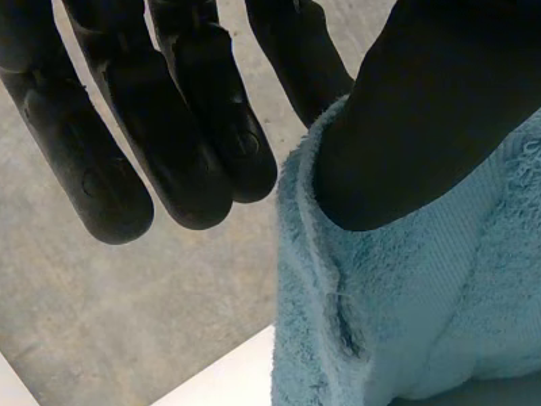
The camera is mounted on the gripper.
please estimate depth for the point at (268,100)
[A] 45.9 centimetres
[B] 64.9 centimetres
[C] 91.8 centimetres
[B] 64.9 centimetres
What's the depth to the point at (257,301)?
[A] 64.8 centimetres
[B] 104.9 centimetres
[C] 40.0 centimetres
[A] 64.8 centimetres
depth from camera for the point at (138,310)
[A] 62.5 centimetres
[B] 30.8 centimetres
[A] 62.5 centimetres
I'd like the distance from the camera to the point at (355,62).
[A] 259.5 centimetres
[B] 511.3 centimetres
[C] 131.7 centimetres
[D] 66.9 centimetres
[D] 66.9 centimetres
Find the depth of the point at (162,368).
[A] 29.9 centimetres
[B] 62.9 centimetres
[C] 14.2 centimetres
[B] 62.9 centimetres
